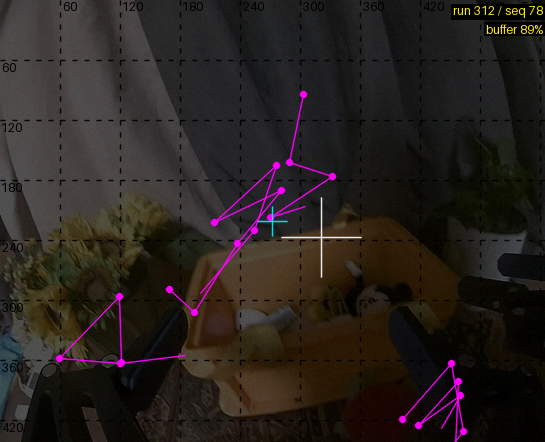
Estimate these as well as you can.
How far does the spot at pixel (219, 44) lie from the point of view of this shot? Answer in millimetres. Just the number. 253
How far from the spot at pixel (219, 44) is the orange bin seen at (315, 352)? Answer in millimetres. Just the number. 364
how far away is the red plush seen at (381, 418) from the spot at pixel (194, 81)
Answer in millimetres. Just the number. 450
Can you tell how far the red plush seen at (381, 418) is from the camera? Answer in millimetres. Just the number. 163
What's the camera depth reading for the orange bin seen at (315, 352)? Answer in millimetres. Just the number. 209
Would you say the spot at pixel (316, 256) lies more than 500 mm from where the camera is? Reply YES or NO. NO.
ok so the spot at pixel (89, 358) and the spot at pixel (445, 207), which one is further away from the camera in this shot spot at pixel (445, 207)
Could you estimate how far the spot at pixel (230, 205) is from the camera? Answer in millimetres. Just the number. 458
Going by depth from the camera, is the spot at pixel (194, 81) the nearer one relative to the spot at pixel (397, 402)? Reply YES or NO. NO.
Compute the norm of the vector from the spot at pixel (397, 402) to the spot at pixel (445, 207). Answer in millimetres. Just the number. 402
